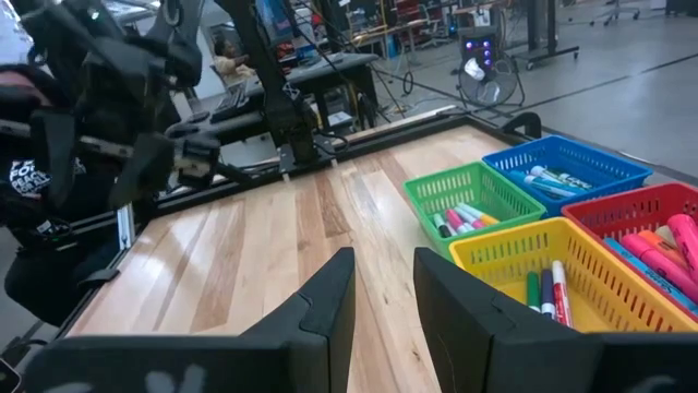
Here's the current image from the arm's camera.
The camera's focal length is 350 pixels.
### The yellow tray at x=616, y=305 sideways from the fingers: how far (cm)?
19.5 right

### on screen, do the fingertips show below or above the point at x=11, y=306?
above

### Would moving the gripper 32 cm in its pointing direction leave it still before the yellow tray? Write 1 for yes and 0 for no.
0

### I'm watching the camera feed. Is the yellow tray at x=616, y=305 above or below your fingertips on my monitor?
below

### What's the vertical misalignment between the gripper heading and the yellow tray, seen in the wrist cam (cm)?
11.6 down

